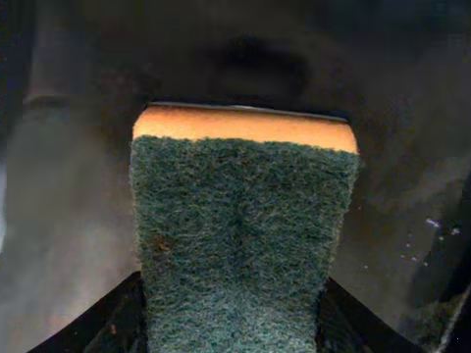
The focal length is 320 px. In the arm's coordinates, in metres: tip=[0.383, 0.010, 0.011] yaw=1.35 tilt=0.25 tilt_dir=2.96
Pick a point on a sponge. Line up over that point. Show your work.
Sponge: pixel (241, 216)
Spot straight below the gripper: (226, 289)
Error right in the image: about 0.004 m
Error up in the image: about 0.028 m
Image right, in the arm's axes = (cos(yaw), sin(yaw)) = (cos(1.35), sin(1.35)) = (0.219, 0.976)
Image up, in the arm's axes = (-sin(yaw), cos(yaw)) = (-0.976, 0.219)
Move = error right * image right + error up * image up = 0.004 * (0.219, 0.976) + 0.028 * (-0.976, 0.219) = (-0.026, 0.010) m
Target = tip + move = (0.383, 0.010) + (-0.026, 0.010) = (0.357, 0.020) m
Length of the move = sqrt((-0.026)^2 + 0.010^2) = 0.028 m
Lined up already (within 0.02 m)? 0.028 >= 0.02, so no
